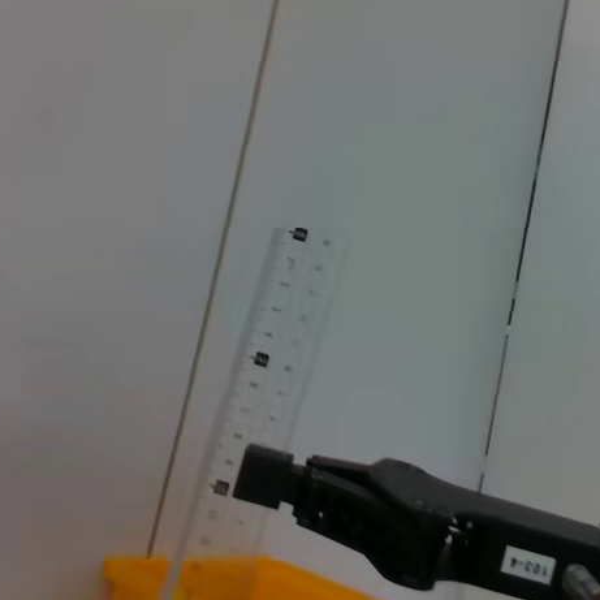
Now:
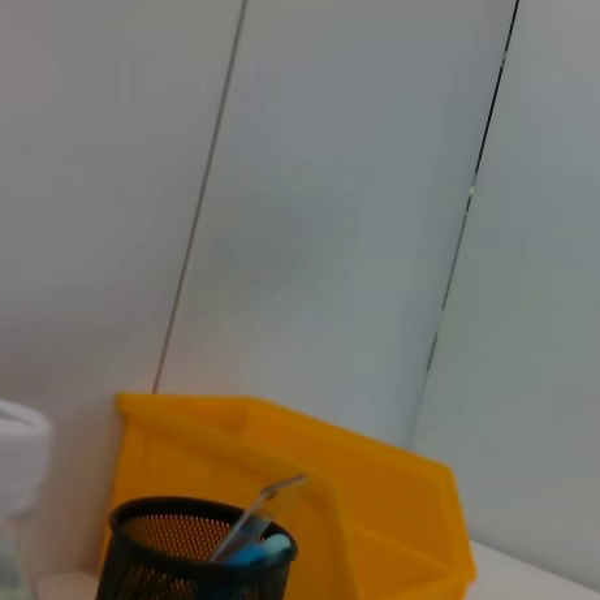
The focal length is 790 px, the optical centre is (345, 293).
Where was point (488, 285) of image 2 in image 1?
[536, 420]
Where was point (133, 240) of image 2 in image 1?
[123, 385]
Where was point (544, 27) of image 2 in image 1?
[578, 150]
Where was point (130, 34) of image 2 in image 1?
[121, 174]
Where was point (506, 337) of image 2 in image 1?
[560, 478]
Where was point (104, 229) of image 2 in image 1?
[90, 375]
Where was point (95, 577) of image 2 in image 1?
out of view
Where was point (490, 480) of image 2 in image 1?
out of view
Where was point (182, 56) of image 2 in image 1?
[179, 194]
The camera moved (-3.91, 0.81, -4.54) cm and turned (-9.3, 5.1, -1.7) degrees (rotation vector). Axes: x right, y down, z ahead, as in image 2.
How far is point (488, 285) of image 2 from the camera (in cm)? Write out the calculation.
In image 1: (536, 420)
Lens distortion: small
Without the rotation = (536, 420) rotated by (9.3, -5.1, 1.7) degrees = (459, 294)
Parallax in x = 459 - 488 = -29 px
Pixels from centre = 459 - 345 = 114 px
Depth = (focal length · move right - pixels from centre · move ahead) / parallax = (790 · (-3.91) - 114 · (-4.54)) / (-29) = (-3088.9 - (-517.56)) / (-29) = -2571.34 / (-29) = 88.7 cm
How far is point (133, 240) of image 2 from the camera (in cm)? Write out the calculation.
In image 1: (123, 385)
Lens distortion: small
Without the rotation = (123, 385) rotated by (9.3, -5.1, 1.7) degrees = (45, 249)
Parallax in x = 45 - 133 = -88 px
Pixels from centre = 45 - 345 = -300 px
Depth = (focal length · move right - pixels from centre · move ahead) / parallax = (790 · (-3.91) - (-300) · (-4.54)) / (-88) = (-3088.9 - 1362) / (-88) = -4450.9 / (-88) = 50.6 cm
